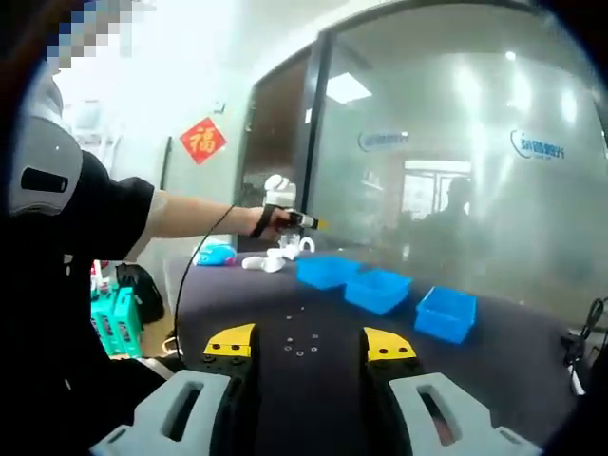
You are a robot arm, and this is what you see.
Is the red paper sign near (x=202, y=140) nearer the camera than pixel (x=149, y=219) is? no
Is pixel (x=163, y=175) nearer the camera than pixel (x=232, y=142) is? yes
Is pixel (x=198, y=178) nearer the camera than pixel (x=152, y=316) is? no
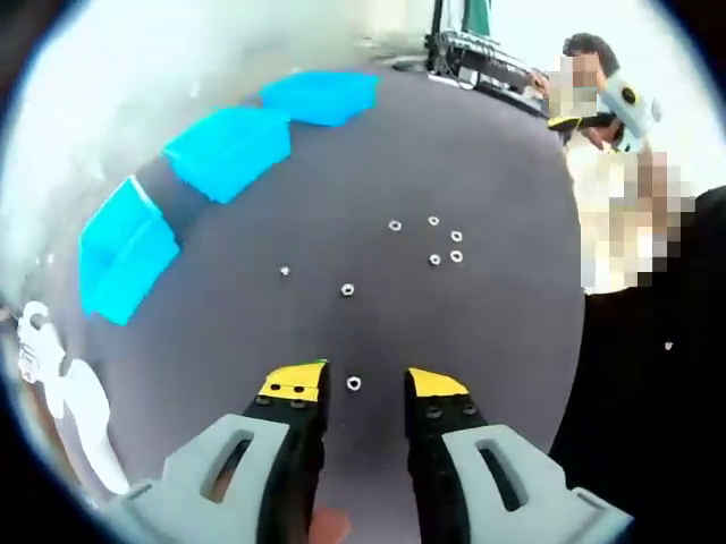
Is the dark desk near (x=477, y=147) nearer the camera than pixel (x=270, y=137) is? no
Is pixel (x=397, y=370) nearer the camera than pixel (x=234, y=159) is? yes
Is pixel (x=300, y=445) nearer the camera than pixel (x=479, y=235) is? yes
